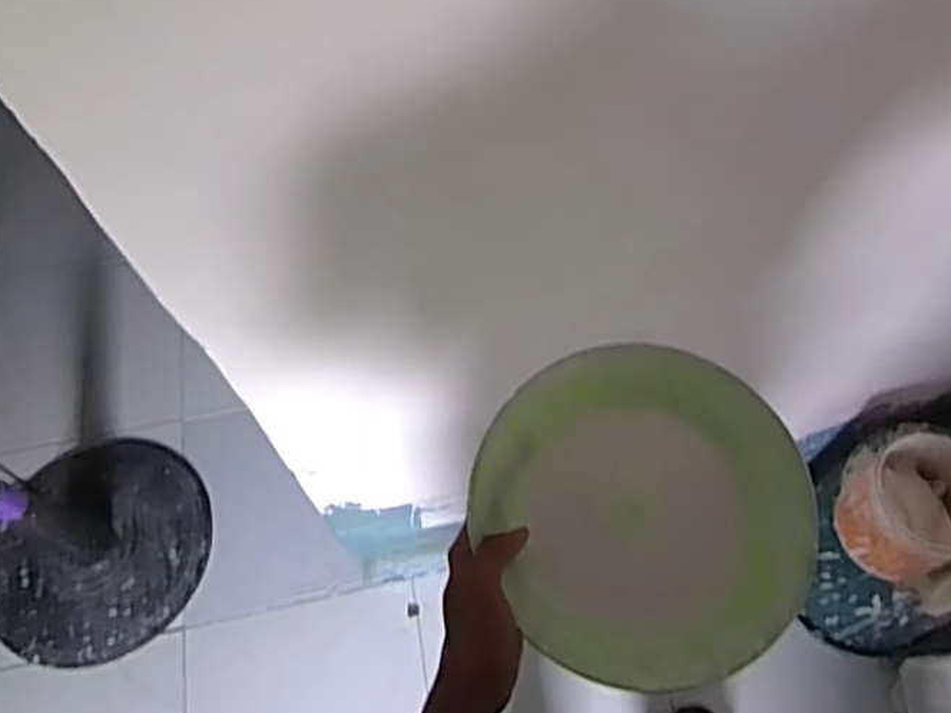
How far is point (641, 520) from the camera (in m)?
0.516
